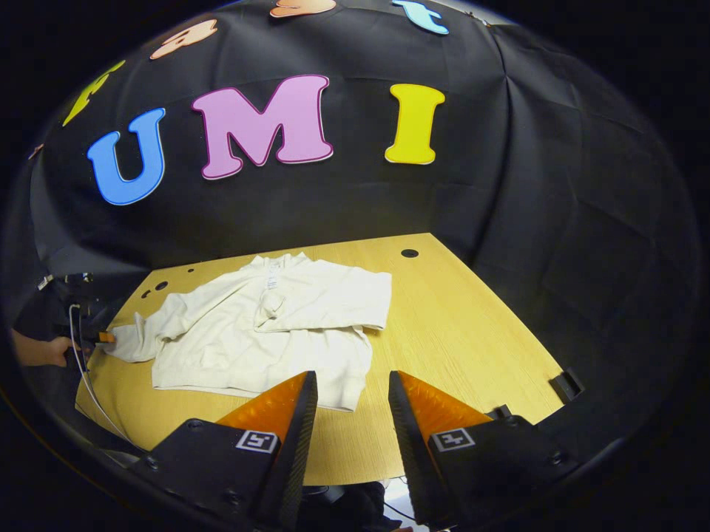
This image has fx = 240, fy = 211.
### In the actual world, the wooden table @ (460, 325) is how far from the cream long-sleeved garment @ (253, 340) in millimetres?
Approx. 431 millimeters

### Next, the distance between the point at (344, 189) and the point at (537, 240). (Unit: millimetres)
Approx. 672 millimeters

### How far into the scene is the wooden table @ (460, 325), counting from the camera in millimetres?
Approx. 453 millimeters

